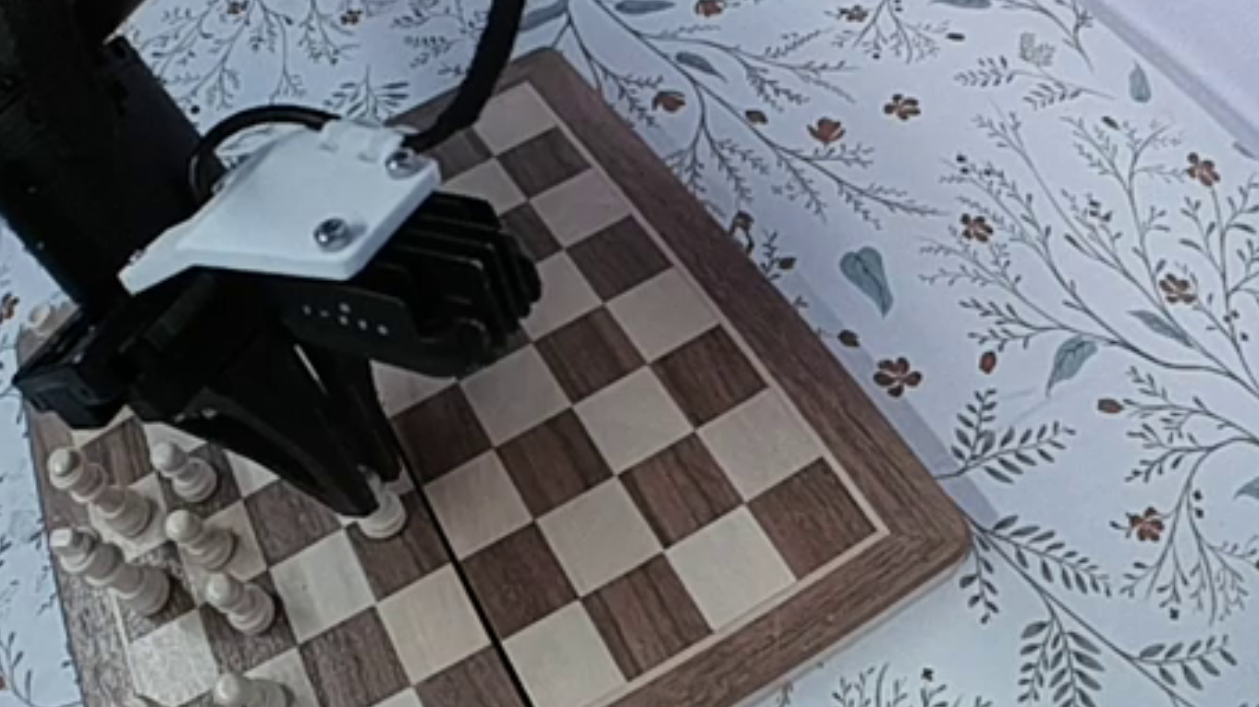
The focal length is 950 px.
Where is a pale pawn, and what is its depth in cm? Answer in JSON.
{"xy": [206, 544], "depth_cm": 31.5}
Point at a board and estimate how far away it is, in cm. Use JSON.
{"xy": [664, 503], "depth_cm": 29.2}
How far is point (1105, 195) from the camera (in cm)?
33.8
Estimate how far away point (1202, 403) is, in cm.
28.4
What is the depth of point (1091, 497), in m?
0.28
